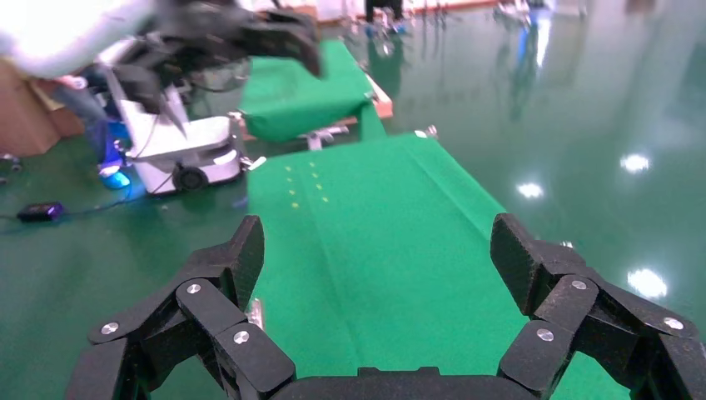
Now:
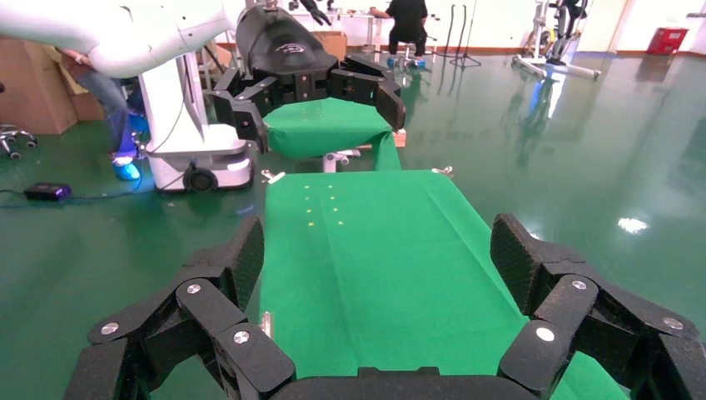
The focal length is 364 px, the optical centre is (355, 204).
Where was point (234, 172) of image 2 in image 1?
[222, 166]
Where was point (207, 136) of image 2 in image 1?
[189, 133]
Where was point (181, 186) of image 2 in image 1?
[171, 187]
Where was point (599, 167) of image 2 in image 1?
[595, 108]
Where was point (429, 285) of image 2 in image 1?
[420, 250]
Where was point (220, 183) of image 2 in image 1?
[210, 179]
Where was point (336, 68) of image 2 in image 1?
[251, 23]
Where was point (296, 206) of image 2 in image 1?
[279, 188]
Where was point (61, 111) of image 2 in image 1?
[40, 130]
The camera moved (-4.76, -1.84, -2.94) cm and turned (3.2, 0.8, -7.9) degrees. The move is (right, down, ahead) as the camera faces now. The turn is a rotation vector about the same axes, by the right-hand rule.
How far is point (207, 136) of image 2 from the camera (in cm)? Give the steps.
Match in image 1: (189, 133)
Lens distortion: small
With the camera's turn undone = (189, 133) rotated by (-3.2, -0.8, 7.9) degrees = (195, 131)
Disparity in x = 195 - 207 = -12 px
Pixels from centre = 195 - 355 = -160 px
Depth = (focal length × move right - pixels from centre × move ahead) / disparity = (364 × (-4.76) - (-160) × (-2.94)) / (-12) = (-1732.64 - 470.4) / (-12) = -2203.04 / (-12) = 183.6 cm
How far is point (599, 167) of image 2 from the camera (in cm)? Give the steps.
Match in image 1: (595, 108)
Lens distortion: small
With the camera's turn undone = (595, 108) rotated by (-3.2, -0.8, 7.9) degrees = (595, 163)
Disparity in x = 595 - 599 = -4 px, too small to triangulate
Depth ≈ 223.5 cm
